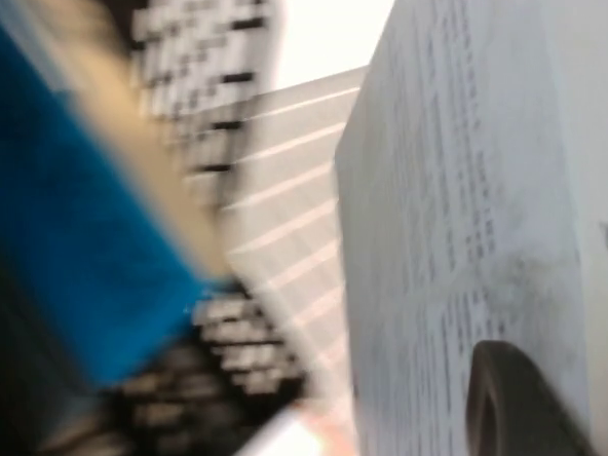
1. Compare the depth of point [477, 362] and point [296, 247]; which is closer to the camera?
Point [477, 362]
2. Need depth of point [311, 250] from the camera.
About 0.669 m
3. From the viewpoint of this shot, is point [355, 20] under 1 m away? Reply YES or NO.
YES
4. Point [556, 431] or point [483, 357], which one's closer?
Point [556, 431]
